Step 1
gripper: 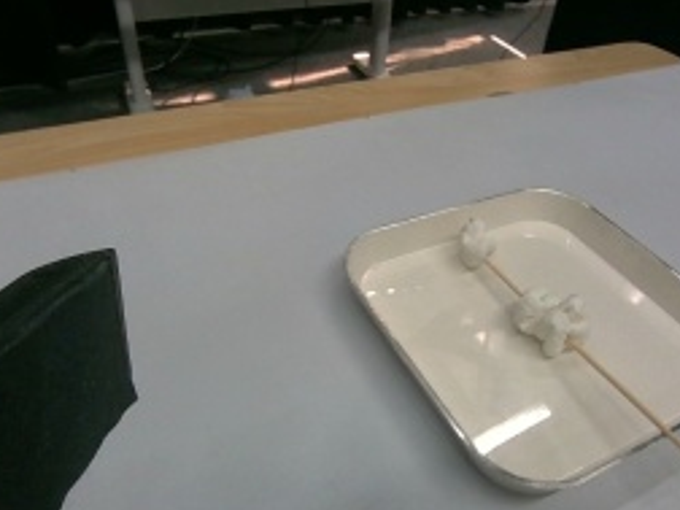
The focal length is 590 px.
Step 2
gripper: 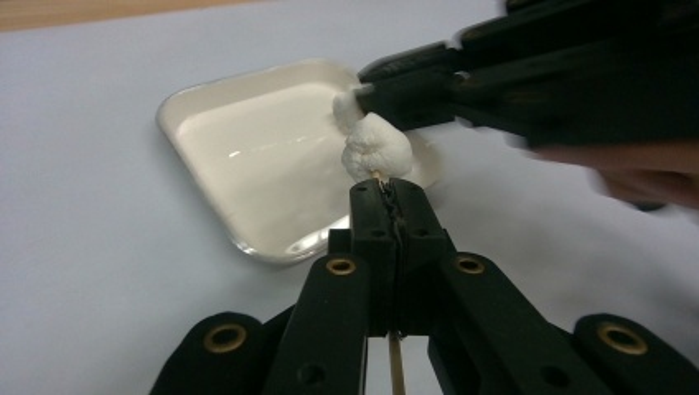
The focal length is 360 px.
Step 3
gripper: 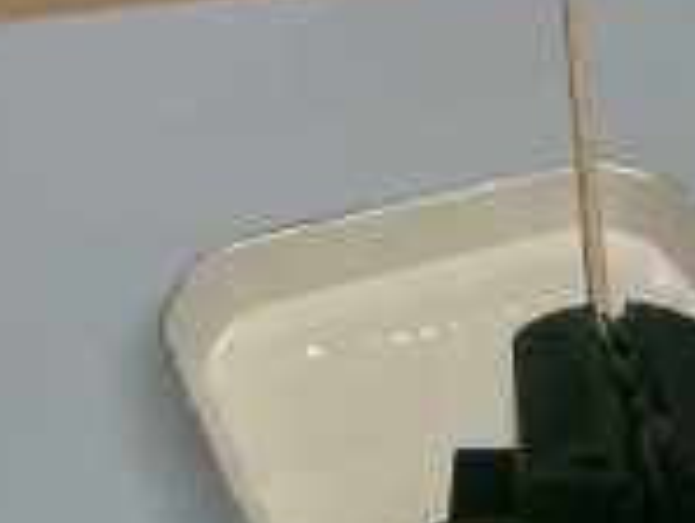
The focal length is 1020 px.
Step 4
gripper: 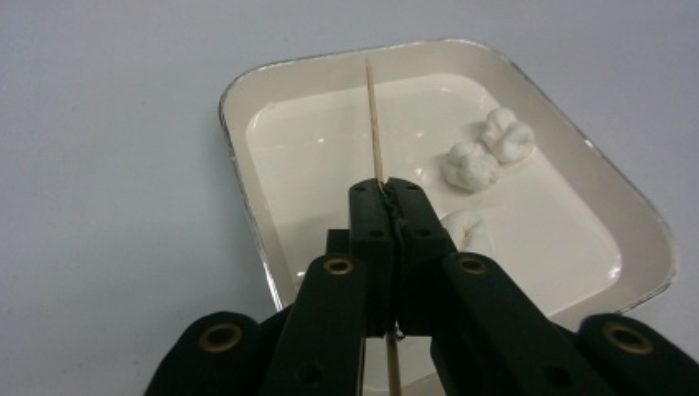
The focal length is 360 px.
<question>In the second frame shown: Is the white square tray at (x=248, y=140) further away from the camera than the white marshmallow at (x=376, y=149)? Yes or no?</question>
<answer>Yes.</answer>
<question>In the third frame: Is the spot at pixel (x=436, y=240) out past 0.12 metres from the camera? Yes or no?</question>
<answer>Yes.</answer>
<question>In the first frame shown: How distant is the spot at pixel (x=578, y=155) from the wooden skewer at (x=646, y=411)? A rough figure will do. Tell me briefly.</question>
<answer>distance from the wooden skewer at (x=646, y=411) to the spot at pixel (x=578, y=155) is roughly 0.22 metres</answer>
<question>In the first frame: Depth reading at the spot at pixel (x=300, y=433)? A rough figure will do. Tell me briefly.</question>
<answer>The camera sees the spot at pixel (x=300, y=433) at a depth of 0.23 metres.</answer>
